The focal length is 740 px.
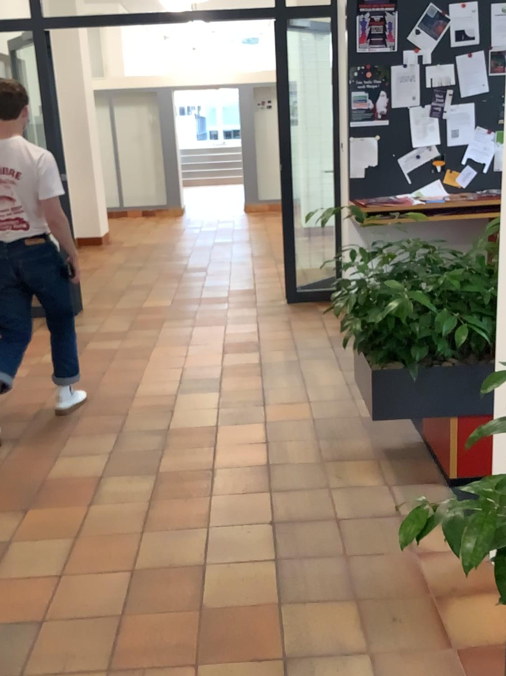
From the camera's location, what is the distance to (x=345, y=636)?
222 centimetres

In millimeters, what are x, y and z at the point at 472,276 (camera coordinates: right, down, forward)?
(855, -240, 2838)

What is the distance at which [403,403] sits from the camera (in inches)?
117

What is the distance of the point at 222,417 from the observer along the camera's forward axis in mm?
3913

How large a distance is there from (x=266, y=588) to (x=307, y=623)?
22 centimetres

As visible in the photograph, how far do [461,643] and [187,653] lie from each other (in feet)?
2.65

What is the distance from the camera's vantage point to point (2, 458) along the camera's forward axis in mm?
3567

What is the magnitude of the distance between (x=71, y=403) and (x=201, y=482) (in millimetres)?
1200

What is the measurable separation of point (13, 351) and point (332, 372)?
1.85 metres

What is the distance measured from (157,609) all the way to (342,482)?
1.05 m

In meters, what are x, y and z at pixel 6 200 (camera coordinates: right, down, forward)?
(-1.20, -0.67, 3.58)

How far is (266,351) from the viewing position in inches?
194

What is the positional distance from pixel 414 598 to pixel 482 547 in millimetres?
1341

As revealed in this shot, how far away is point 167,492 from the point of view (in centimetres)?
314

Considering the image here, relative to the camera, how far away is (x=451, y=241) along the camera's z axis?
3215mm

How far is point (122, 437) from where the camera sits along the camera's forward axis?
3726 mm

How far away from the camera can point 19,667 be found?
2.19m

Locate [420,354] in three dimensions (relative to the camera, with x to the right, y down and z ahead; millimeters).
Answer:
(650, 66, 2835)
